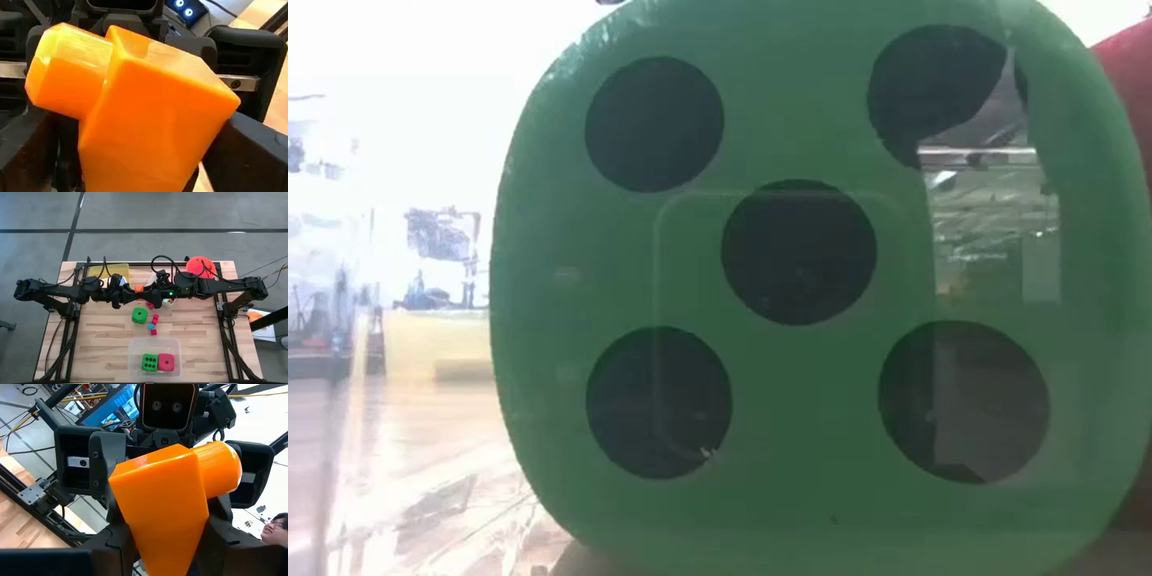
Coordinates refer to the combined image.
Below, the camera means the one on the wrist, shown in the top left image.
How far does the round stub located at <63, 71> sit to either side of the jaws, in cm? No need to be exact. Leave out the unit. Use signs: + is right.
-2
